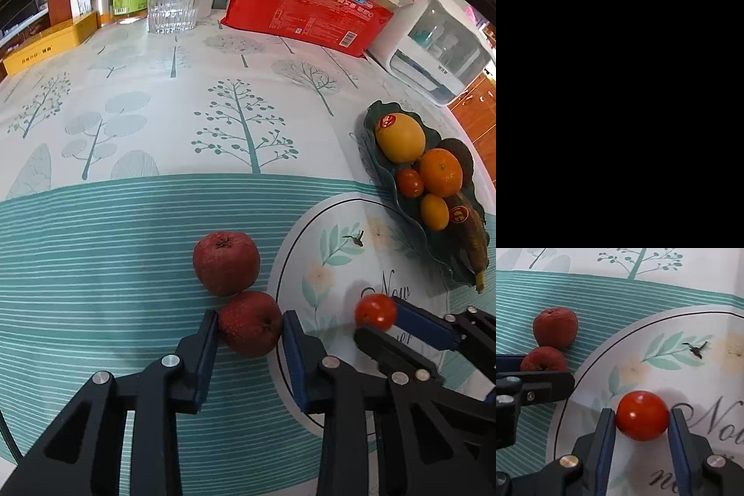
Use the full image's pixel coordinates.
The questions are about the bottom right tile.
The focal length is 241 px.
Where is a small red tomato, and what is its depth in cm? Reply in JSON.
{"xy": [642, 416], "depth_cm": 11.3}
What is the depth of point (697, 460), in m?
0.083
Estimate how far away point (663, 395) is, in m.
0.148
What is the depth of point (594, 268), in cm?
21.7
